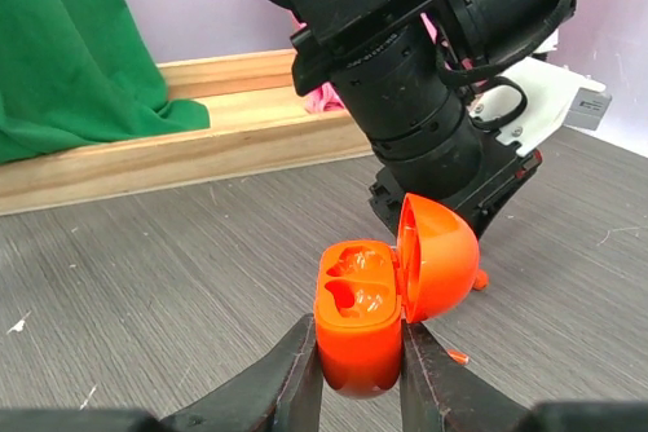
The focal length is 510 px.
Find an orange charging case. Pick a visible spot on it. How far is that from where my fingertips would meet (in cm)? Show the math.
Where the fingertips would meet: at (360, 328), depth ≈ 14.9 cm
Orange charging case: at (373, 283), depth ≈ 12.4 cm
Ahead = object depth − fingertip depth = 12.4 − 14.9 = -2.5 cm
Right of the fingertips ≈ 0.3 cm
Down from the fingertips ≈ -1.4 cm
Total distance = √(ahead² + right² + down²) = √((-2.5)² + 0.3² + (-1.4)²) = 2.9 cm
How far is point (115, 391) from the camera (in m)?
0.328
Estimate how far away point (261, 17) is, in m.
0.770
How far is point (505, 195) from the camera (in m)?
0.324
